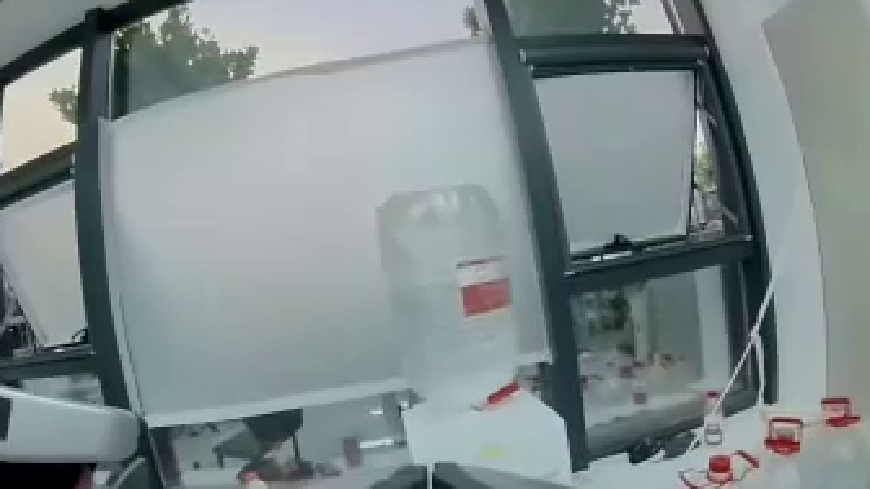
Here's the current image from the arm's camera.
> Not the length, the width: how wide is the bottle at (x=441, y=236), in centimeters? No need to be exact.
23 centimeters
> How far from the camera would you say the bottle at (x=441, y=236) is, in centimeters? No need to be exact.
72 centimeters
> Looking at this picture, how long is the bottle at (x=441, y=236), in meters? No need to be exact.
0.42 meters
